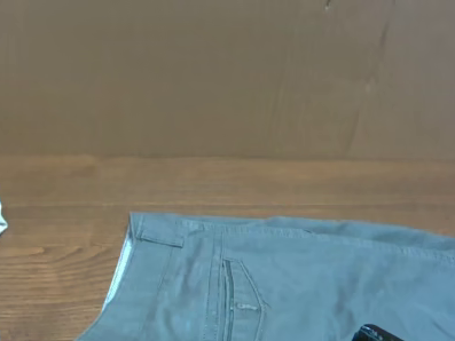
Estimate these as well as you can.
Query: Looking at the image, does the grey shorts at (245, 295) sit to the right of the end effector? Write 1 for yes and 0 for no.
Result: 1
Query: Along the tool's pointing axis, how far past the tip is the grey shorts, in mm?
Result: 200
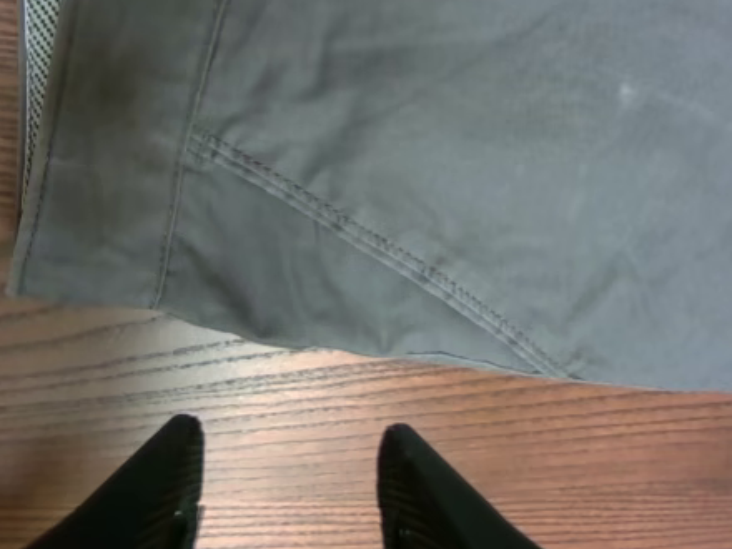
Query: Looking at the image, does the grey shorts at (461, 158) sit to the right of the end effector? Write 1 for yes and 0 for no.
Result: 1
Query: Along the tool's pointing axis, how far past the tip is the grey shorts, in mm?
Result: 95
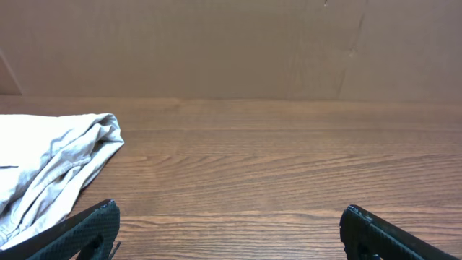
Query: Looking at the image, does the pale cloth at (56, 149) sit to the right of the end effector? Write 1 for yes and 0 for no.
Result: 0
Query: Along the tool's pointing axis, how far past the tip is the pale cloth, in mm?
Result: 194
